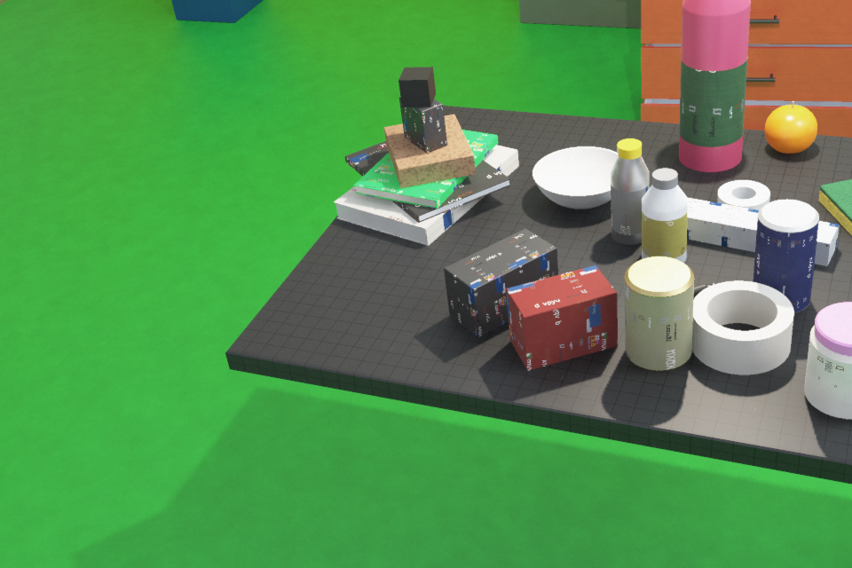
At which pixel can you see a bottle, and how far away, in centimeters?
(664, 217), 135.9 centimeters

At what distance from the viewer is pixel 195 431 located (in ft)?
8.06

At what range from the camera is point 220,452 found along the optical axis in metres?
2.40

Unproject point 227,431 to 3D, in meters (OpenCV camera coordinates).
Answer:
(-0.434, 0.323, 2.446)

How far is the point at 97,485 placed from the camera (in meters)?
2.35

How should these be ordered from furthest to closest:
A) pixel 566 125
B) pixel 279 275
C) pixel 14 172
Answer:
pixel 14 172 > pixel 279 275 > pixel 566 125

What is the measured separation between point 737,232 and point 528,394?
0.37 meters

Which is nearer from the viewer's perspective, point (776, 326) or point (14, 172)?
point (776, 326)

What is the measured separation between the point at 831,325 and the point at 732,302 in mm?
169

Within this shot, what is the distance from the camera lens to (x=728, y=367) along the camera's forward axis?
122.7cm

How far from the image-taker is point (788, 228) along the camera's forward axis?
1233 millimetres

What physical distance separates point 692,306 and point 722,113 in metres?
0.42

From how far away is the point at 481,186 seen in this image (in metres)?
1.54

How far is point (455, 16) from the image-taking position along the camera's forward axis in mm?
4223

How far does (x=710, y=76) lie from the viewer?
1.50 m

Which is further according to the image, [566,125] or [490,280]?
[566,125]

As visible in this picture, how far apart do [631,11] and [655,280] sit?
2.91m

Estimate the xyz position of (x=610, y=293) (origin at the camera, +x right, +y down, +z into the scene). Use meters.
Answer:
(0.205, 0.010, 1.246)
